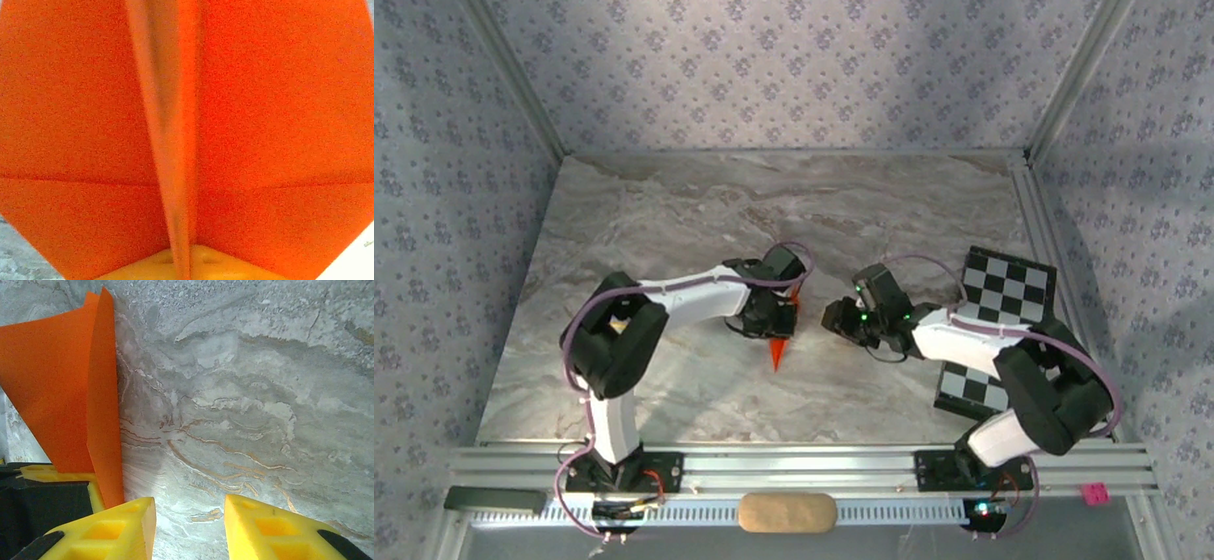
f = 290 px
Does the end effector have to travel left to line up with the orange wings at pixel column 70, row 115?
Answer: yes
Please tell me the depth of the orange wings at pixel column 70, row 115 as seen from the camera. I need it in inches. No need to be exact.
Answer: 3
In this camera frame, is the orange wings at pixel column 70, row 115 above or below where the gripper is pointing, i.e. should it move up or down?
Answer: up
